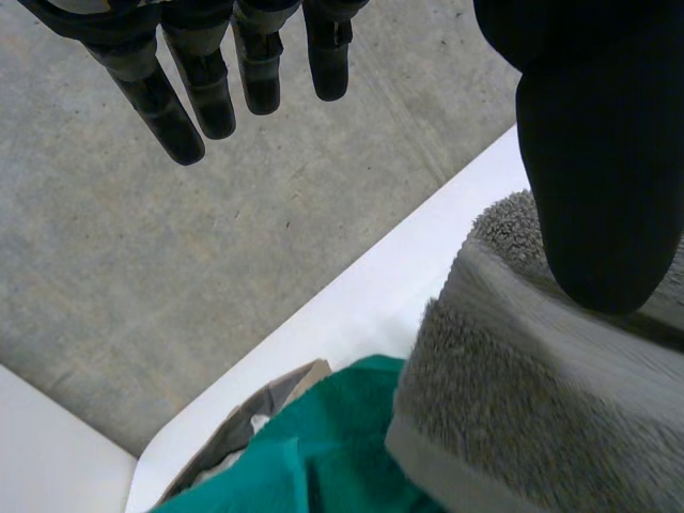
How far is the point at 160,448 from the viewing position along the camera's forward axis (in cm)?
53.7

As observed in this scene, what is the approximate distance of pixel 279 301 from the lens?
0.571 metres

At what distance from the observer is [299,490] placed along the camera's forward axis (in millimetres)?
182

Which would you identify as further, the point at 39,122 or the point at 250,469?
the point at 39,122

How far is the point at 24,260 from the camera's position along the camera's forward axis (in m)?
0.473

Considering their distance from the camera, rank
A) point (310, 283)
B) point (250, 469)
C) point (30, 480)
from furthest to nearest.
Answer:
point (310, 283) → point (30, 480) → point (250, 469)

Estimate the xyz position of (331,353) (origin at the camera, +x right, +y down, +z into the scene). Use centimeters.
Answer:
(-1.2, 10.1, 45.4)

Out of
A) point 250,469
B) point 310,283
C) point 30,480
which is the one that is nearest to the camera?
point 250,469

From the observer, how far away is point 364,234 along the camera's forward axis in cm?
58.1

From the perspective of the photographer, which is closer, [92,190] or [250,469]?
[250,469]

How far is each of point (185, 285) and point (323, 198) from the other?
0.686 feet

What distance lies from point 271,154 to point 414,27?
0.243 m

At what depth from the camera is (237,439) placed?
13.64 inches

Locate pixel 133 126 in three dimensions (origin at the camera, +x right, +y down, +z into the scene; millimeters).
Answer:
(-237, -151, 470)

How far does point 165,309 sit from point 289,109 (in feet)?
0.969

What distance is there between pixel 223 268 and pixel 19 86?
28.5 centimetres

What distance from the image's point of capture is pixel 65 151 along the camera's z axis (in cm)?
45.7

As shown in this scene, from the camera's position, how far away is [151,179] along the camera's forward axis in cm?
48.9

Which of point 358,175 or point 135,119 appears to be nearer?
point 135,119

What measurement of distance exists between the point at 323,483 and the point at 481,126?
20.89 inches

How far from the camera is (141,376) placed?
21.46 inches

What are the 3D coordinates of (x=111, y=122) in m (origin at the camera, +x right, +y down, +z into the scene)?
(-0.257, -0.153, 0.462)

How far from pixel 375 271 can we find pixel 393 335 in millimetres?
133
